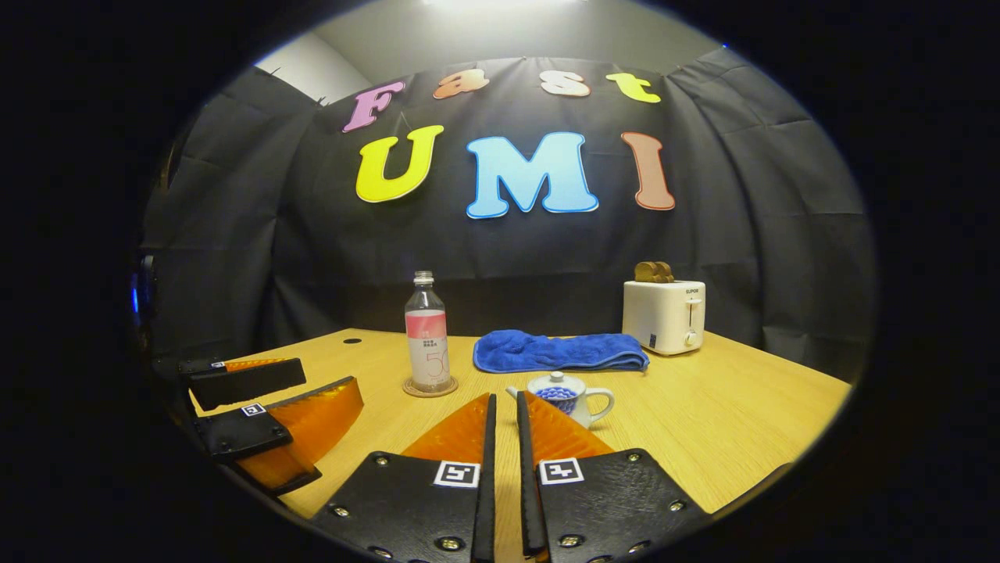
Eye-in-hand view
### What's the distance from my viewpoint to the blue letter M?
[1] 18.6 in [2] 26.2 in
2

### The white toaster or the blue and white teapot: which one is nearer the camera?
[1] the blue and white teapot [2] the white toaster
1

